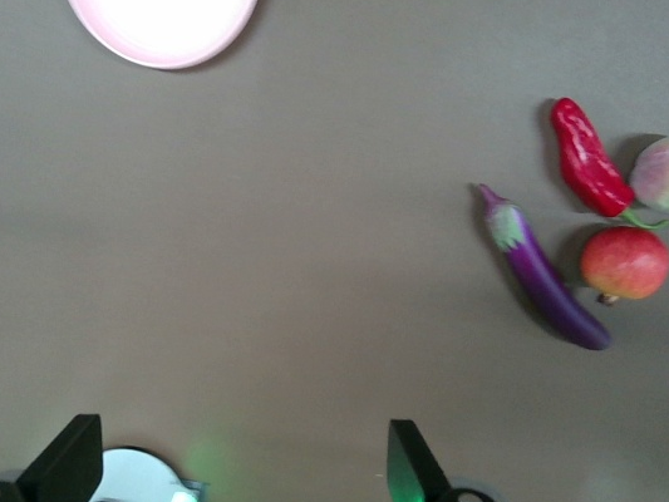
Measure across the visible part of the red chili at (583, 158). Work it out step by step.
Physical size ≈ 14.5 cm
Edges: (551, 115), (632, 222)
Size in the image = √((632 - 551)² + (222 - 115)²) = 134 px
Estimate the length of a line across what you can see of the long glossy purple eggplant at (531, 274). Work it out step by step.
Physical size ≈ 3.8 cm
Edges: (520, 283), (549, 261)
Size in the image = √((549 - 520)² + (283 - 261)²) = 36 px
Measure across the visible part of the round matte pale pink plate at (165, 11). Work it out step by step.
Physical size ≈ 17.7 cm
Edges: (74, 12), (251, 12)
Size in the image = 251 - 74 = 177 px
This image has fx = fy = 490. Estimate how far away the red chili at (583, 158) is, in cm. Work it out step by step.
Depth = focal length · physical size / size in the image = 490 · 14.5 / 134 = 53.0 cm
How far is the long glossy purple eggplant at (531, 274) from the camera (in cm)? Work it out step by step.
Depth = focal length · physical size / size in the image = 490 · 3.8 / 36 = 51.7 cm
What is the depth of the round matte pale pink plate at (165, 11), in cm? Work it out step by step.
Depth = focal length · physical size / size in the image = 490 · 17.7 / 177 = 49.0 cm
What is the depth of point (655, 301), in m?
0.568
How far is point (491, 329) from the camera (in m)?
0.592
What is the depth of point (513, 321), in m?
0.587
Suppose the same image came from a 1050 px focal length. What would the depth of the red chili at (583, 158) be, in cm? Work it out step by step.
Depth = focal length · physical size / size in the image = 1050 · 14.5 / 134 = 113.6 cm
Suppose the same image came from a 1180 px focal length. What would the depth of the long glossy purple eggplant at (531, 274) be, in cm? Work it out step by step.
Depth = focal length · physical size / size in the image = 1180 · 3.8 / 36 = 124.6 cm
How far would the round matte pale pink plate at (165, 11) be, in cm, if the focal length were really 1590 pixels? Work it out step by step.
Depth = focal length · physical size / size in the image = 1590 · 17.7 / 177 = 159.0 cm
